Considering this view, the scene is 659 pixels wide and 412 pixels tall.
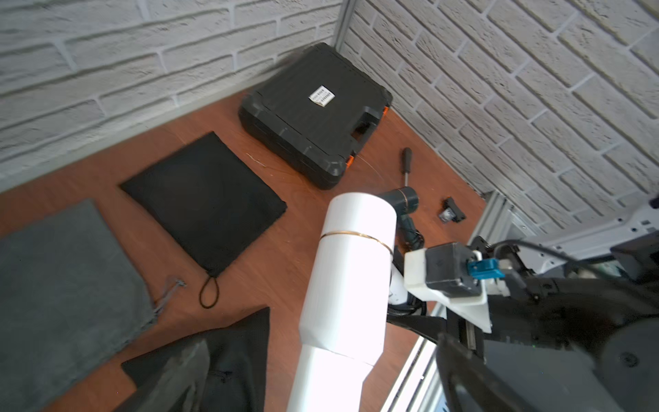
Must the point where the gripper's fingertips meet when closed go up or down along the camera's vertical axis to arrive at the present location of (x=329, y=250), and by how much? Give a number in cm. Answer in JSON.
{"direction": "up", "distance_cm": 2.0}

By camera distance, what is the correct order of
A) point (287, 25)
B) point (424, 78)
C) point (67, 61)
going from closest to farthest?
1. point (67, 61)
2. point (287, 25)
3. point (424, 78)

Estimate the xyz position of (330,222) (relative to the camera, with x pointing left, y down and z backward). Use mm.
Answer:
(-6, 9, -213)

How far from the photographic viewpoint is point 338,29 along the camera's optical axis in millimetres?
773

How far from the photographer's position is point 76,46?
373 mm

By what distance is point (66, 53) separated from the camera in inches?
14.49

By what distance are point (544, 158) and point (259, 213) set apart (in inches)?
29.93

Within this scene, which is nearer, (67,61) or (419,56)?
(67,61)

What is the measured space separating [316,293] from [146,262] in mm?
370

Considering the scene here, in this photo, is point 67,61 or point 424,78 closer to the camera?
point 67,61

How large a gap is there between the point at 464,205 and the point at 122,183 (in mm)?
842

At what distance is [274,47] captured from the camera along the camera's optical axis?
64.8 centimetres

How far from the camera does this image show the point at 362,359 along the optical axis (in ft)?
0.551

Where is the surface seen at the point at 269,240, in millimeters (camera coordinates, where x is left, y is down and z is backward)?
(113, 53, -480)

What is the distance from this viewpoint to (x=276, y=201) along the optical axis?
49.7 centimetres

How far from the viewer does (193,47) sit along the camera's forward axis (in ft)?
1.654

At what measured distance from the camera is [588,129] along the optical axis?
543 millimetres

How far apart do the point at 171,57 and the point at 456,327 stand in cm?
66.3

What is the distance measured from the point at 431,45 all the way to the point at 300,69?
374 mm

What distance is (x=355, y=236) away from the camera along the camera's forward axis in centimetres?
19.5

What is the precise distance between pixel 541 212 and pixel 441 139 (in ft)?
1.195

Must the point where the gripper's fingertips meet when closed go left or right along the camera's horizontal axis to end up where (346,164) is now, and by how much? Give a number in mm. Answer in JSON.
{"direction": "right", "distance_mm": 52}

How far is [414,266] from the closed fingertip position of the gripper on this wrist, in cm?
13.5

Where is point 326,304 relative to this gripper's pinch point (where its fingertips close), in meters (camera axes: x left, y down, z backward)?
(-0.002, 0.016, -0.083)

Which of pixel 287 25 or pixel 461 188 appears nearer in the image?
pixel 287 25

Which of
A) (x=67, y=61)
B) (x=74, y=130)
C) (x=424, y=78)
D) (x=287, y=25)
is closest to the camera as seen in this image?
(x=67, y=61)

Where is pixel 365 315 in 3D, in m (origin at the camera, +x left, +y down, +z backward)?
(-0.031, 0.073, -0.175)
